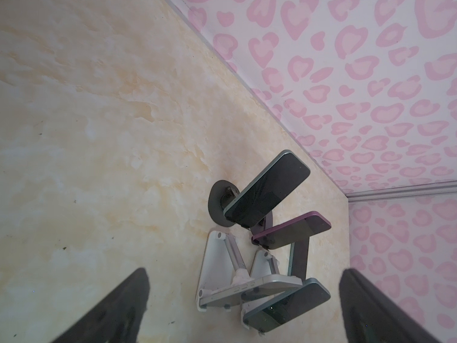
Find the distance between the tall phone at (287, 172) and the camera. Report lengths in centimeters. about 31.1 centimetres
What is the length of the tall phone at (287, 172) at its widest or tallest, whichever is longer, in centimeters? about 14.5 centimetres
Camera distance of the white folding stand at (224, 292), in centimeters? about 27.9 centimetres
